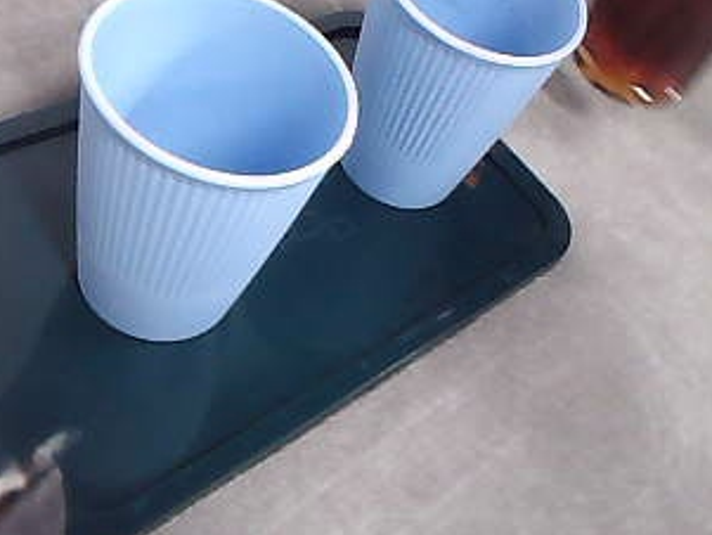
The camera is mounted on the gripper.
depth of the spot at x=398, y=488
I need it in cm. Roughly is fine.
About 39cm
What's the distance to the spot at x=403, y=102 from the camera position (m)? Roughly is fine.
About 0.41m
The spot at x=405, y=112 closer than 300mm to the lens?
No
